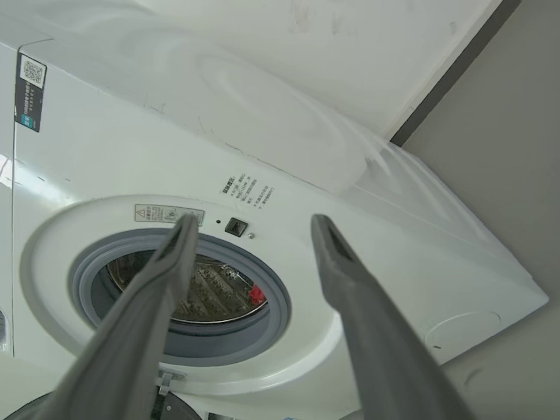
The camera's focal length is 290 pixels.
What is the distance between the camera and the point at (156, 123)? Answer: 24.8 cm
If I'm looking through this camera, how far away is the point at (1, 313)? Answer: 42.3 cm
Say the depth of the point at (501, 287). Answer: 41.2 cm
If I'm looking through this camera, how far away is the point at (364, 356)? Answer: 7.2 cm
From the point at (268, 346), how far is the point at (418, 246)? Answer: 31.2 cm
